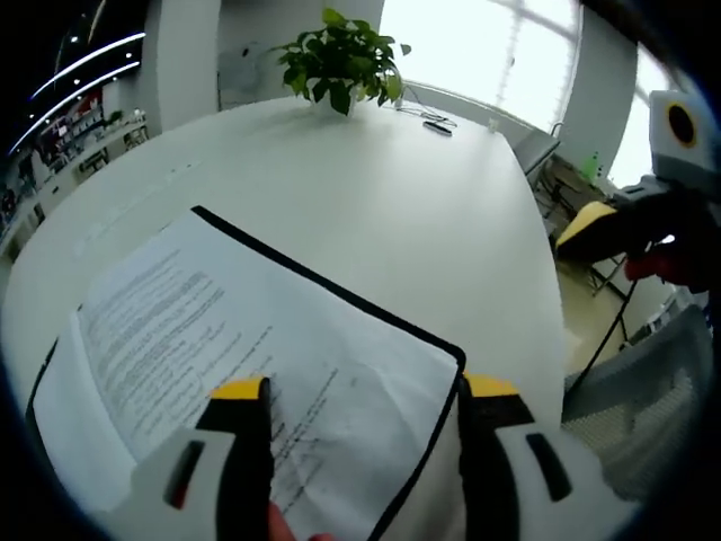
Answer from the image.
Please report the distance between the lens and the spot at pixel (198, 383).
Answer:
10.4 cm
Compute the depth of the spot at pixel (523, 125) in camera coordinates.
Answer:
141.9 cm
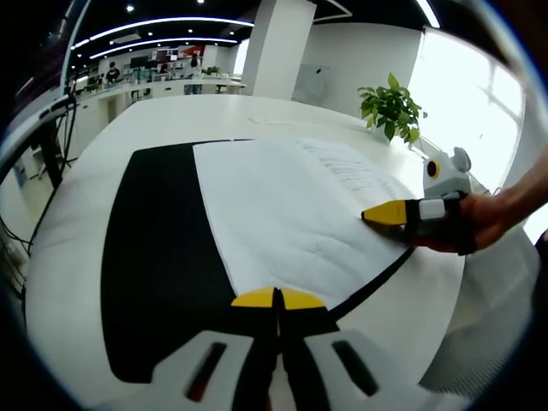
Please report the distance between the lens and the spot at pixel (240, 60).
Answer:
487.5 cm
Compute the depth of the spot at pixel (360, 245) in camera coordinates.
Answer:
16.7 cm
